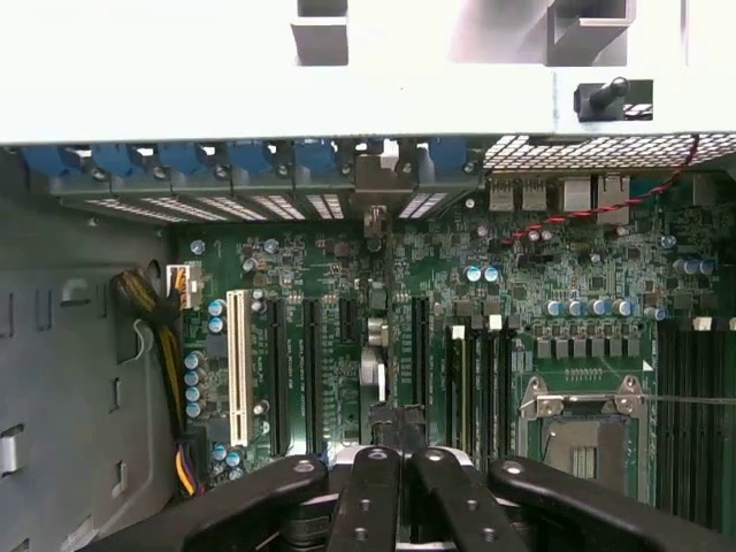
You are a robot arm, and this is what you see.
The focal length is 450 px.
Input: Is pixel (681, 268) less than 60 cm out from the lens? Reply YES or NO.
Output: YES
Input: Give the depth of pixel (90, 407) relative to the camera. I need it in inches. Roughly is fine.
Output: ~7 in
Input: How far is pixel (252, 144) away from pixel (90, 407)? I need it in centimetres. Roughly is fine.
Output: ~13 cm
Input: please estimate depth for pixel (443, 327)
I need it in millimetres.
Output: ~261 mm
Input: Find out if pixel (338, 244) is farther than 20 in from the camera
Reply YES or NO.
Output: NO
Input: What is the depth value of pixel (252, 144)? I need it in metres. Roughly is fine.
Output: ~0.13 m
